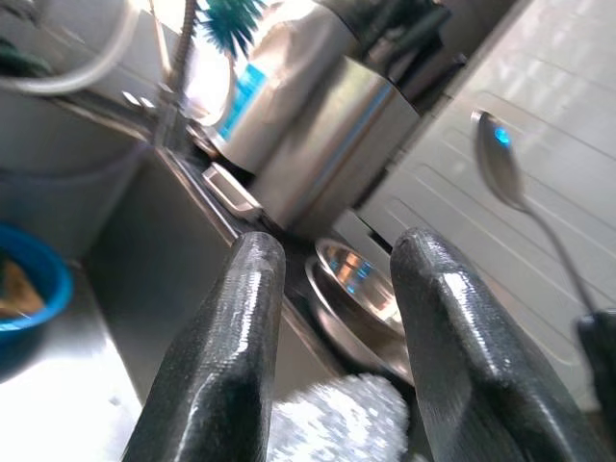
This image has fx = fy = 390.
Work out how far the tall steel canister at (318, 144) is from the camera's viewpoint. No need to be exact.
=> approx. 0.47m
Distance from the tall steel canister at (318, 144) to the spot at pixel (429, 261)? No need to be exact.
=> approx. 0.41m
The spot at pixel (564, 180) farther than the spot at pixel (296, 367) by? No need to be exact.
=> approx. 0.25m
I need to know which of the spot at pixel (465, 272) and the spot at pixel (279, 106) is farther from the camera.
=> the spot at pixel (279, 106)
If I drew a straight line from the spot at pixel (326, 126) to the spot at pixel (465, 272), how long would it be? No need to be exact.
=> approx. 0.42m
